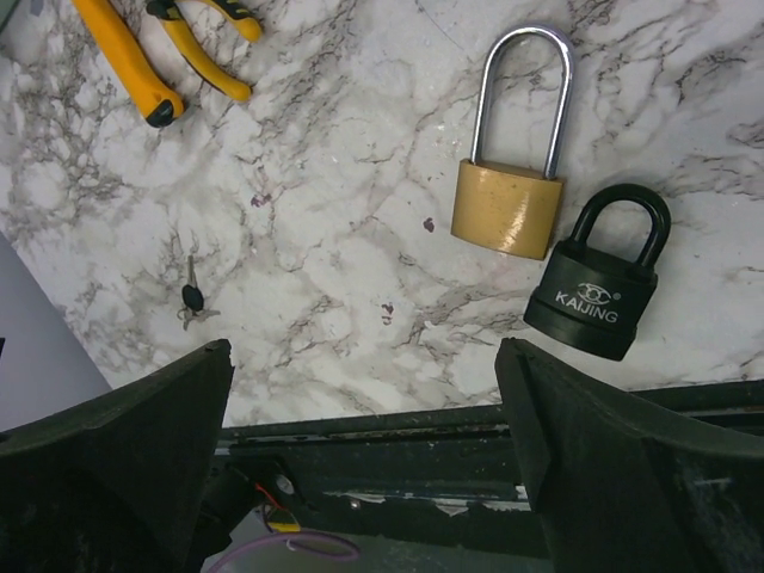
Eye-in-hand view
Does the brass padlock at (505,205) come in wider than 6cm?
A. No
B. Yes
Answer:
A
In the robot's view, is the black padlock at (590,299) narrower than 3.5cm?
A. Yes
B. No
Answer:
B
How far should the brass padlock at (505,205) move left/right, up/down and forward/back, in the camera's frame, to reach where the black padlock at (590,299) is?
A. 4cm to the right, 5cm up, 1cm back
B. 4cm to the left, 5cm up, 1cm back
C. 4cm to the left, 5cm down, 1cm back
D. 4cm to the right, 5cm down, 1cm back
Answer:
D
